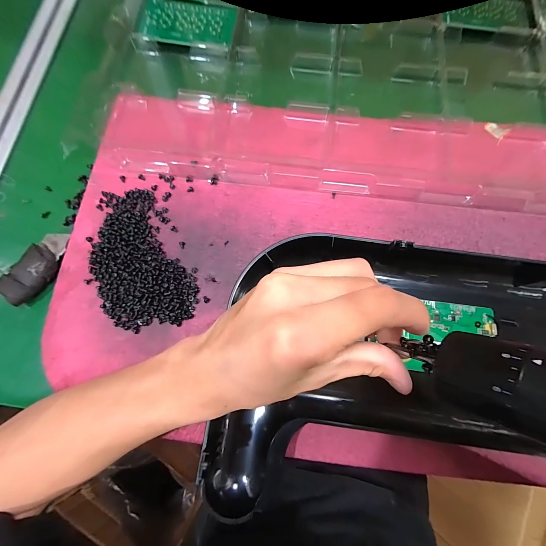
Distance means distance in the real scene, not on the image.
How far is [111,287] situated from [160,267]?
4.5 cm

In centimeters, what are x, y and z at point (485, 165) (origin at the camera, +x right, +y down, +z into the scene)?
(22.3, -11.3, 28.5)

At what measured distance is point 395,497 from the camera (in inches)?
13.80

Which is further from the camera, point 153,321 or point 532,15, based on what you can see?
point 532,15

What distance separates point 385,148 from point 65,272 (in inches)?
13.37

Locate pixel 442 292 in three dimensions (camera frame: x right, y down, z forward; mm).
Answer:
(153, 18, 245)

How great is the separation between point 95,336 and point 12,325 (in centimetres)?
8.8

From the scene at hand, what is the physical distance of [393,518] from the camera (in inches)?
13.33

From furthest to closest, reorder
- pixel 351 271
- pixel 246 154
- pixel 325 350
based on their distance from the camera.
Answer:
pixel 246 154
pixel 351 271
pixel 325 350

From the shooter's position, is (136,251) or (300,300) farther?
(136,251)

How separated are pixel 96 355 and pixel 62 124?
0.245m

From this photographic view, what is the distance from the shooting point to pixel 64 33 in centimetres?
34.2

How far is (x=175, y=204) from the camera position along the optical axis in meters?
0.275

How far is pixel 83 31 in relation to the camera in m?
0.335

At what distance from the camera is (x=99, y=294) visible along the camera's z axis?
24.8 cm

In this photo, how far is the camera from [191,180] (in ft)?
0.921

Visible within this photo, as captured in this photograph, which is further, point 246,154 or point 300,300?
point 246,154

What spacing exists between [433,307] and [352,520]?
0.291 meters

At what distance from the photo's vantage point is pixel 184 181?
0.281 meters

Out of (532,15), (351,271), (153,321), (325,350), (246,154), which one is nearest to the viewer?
(325,350)

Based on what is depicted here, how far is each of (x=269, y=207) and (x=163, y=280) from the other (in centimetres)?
12.1

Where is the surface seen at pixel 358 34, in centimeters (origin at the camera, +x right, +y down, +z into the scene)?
(10.5, -29.4, 34.2)

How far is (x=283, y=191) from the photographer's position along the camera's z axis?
0.903 ft
